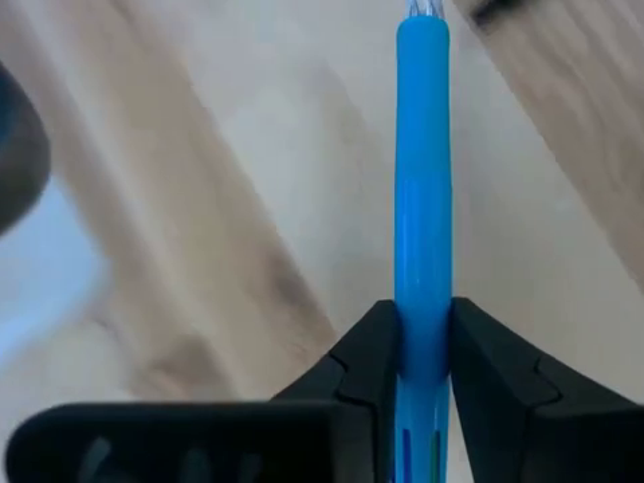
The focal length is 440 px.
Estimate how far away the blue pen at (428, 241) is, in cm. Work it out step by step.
Real span ≈ 1.3 cm
Edges: (395, 241), (451, 241)
Span in pixels = 451 - 395 = 56 px
Distance from the camera = focal length * real span / span in pixels = 440 * 1.3 / 56 = 10.2 cm
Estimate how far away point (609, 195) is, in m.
0.128
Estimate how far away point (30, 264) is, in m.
0.166
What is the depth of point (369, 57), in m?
0.140
